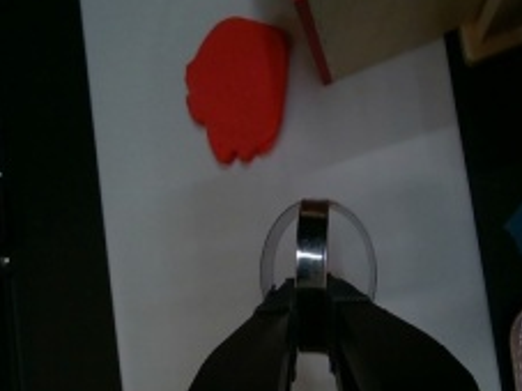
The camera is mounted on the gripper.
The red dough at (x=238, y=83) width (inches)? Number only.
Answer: 2.7
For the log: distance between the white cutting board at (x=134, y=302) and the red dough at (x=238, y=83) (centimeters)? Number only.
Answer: 13.4
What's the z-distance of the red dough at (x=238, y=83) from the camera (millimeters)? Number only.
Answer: 236
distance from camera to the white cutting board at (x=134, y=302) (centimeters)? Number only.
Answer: 25.2
